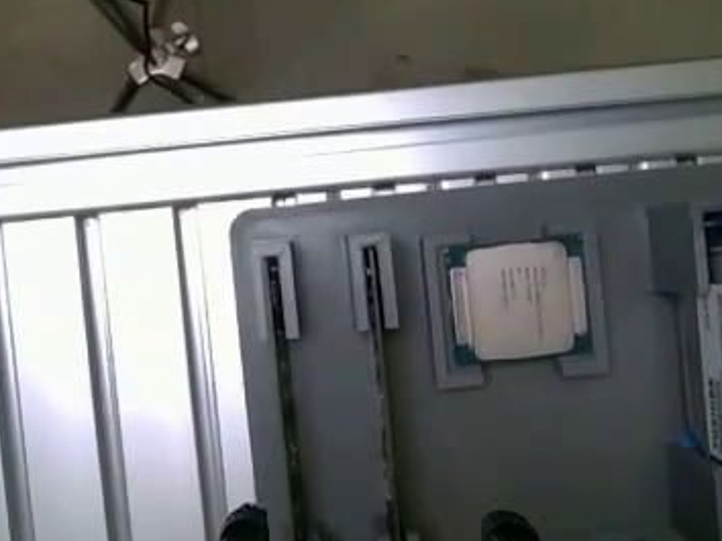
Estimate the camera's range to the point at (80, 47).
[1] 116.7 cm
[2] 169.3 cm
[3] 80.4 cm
1
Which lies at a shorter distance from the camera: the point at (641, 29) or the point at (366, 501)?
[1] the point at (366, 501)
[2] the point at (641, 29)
1
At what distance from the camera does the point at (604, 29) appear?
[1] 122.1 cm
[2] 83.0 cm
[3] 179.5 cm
1
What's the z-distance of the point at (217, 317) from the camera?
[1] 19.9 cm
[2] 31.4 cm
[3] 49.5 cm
2
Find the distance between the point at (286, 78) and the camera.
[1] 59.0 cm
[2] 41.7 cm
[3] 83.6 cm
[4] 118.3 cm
4
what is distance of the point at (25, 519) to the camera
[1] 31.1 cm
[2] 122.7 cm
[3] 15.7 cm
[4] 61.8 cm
1
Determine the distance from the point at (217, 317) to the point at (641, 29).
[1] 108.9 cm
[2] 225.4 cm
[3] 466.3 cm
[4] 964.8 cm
1
